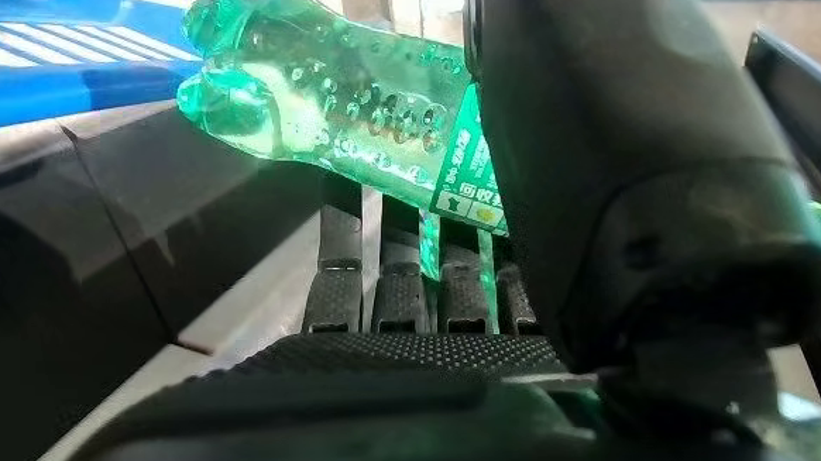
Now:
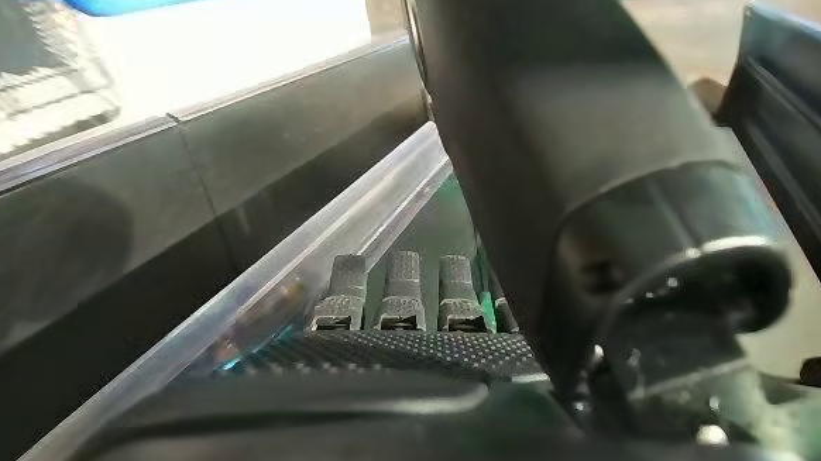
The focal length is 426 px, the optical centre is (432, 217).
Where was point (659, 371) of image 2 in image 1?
on the gripper
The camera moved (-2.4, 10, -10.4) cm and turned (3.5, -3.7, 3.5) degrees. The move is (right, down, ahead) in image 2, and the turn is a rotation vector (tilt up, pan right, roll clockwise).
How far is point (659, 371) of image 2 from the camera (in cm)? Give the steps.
Match in image 1: it moves with the camera, so can't triangulate
Estimated depth ≈ 5.0 cm
